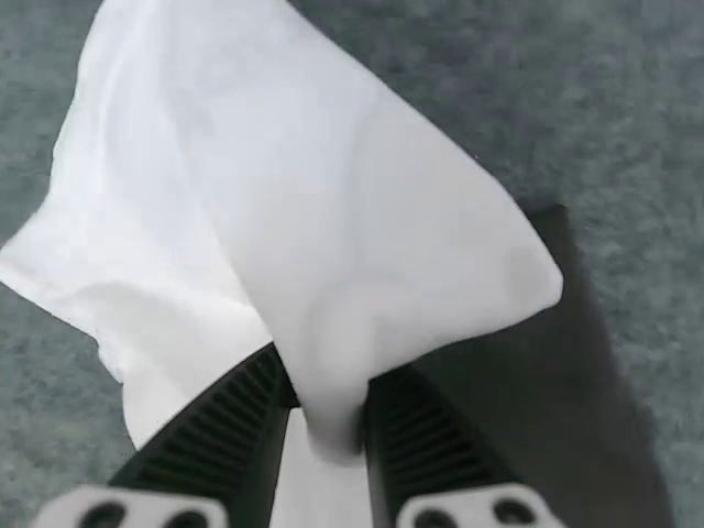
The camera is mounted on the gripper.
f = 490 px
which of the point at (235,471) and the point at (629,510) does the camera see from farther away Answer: The point at (629,510).
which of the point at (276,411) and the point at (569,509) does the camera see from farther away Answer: The point at (569,509).
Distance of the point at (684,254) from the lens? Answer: 8.4 inches.
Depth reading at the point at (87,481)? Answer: 8.2 inches.
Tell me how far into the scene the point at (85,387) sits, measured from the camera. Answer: 8.1 inches.
